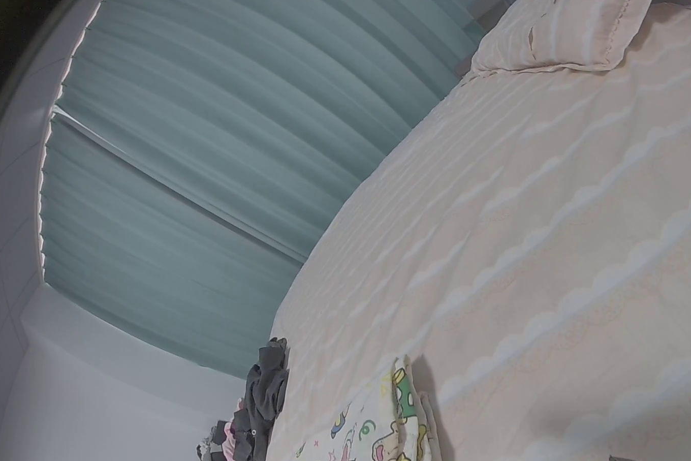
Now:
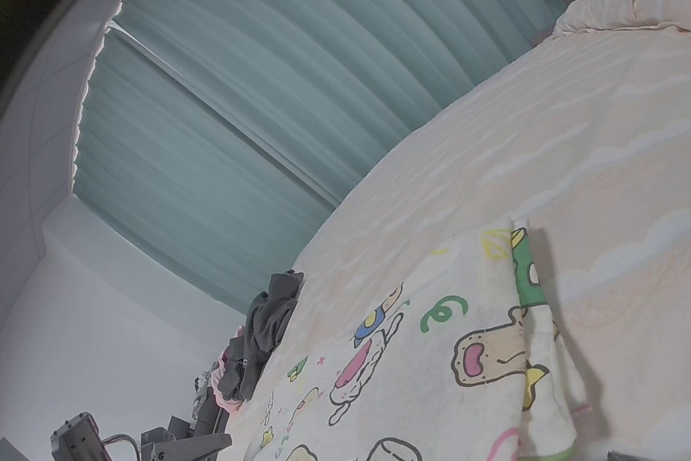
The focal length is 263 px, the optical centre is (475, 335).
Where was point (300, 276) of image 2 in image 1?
[284, 343]
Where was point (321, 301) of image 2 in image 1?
[311, 377]
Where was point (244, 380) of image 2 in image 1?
[256, 448]
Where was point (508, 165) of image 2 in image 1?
[426, 271]
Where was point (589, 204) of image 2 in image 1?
[467, 325]
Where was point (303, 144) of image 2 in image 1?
[261, 208]
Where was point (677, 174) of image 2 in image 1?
[519, 298]
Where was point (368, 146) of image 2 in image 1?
[323, 200]
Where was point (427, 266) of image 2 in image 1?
[377, 384]
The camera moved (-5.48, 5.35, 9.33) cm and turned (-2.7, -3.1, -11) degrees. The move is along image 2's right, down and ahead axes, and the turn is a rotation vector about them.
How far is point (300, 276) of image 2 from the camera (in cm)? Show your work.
Match in image 1: (284, 343)
Lens distortion: too large to triangulate
Depth by eye ≈ 70.8 cm
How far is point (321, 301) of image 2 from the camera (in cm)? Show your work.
Match in image 1: (311, 377)
Lens distortion: too large to triangulate
Depth by eye ≈ 38.4 cm
